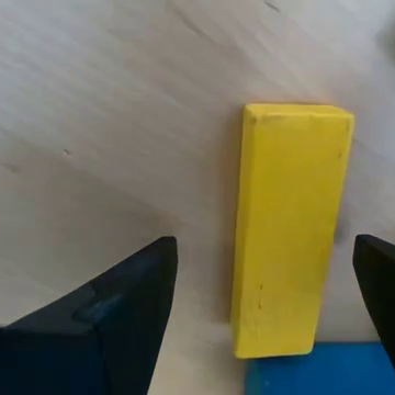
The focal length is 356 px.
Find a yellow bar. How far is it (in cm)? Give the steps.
Pixel: (287, 225)
Edge pixels: (235, 228), (333, 235)
Size in the image = √((333 − 235)² + (235 − 228)²) = 98 px
Real size ≈ 2.7 cm
Depth = focal length × real size / size in the image = 356 × 2.7 / 98 = 9.8 cm
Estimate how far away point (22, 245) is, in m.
0.102
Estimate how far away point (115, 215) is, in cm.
10.2
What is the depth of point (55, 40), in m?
0.083
